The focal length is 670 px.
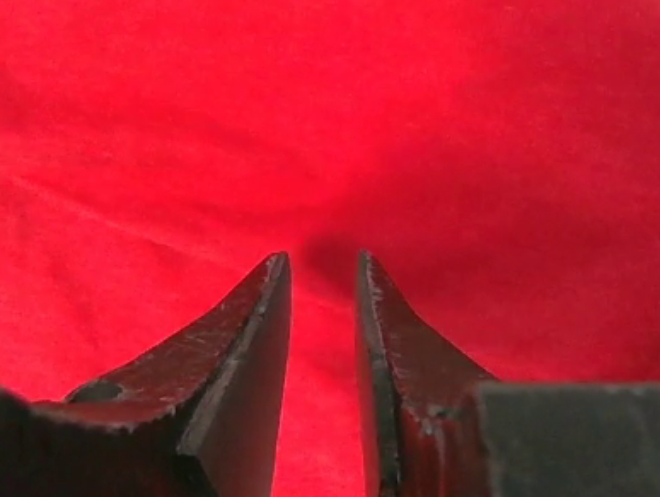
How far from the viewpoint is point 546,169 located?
0.518 ft

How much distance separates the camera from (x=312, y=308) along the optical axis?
0.606ft

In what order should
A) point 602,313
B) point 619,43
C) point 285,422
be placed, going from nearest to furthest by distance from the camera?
point 619,43
point 602,313
point 285,422

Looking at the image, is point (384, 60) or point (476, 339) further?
point (476, 339)

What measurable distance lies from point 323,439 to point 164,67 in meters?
0.12

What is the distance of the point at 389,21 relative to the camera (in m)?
0.14

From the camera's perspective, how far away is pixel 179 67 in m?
0.15

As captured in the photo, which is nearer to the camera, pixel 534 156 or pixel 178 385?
pixel 178 385

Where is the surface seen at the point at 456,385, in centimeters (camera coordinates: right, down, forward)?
(1.5, 1.6, 8.1)

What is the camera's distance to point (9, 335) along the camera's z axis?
196 millimetres

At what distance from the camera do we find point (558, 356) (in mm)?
180

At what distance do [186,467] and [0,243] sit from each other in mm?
136

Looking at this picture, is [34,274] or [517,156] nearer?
[517,156]

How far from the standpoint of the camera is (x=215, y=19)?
0.15 meters

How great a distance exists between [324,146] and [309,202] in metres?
0.01

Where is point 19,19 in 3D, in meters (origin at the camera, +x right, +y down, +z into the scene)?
(-0.071, -0.052, 0.149)

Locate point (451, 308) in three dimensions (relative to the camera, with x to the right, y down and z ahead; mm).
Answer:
(32, 15, 176)

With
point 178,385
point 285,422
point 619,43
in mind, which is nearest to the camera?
point 178,385

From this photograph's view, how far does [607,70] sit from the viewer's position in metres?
0.15

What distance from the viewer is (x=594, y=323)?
0.17 metres

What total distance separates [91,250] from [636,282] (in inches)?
5.59

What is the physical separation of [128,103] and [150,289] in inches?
2.12
